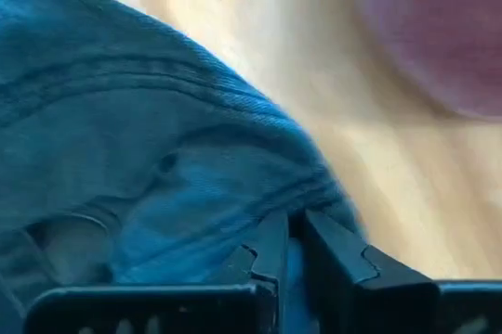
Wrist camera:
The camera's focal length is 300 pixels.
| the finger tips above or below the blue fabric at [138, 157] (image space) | Below. |
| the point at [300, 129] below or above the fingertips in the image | Above. |
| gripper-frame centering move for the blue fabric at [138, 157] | Left: 0.057 m / up: 0.022 m. |
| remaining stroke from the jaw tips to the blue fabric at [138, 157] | 0.005 m. |
